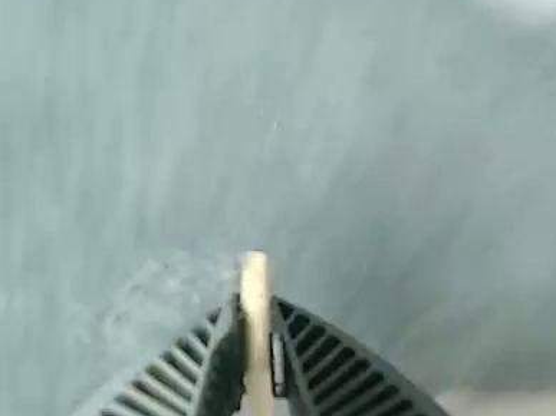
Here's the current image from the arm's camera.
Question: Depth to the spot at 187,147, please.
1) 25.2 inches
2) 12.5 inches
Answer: 2) 12.5 inches

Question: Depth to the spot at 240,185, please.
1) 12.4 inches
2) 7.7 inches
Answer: 1) 12.4 inches

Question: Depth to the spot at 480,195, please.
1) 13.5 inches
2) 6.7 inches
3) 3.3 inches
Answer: 1) 13.5 inches

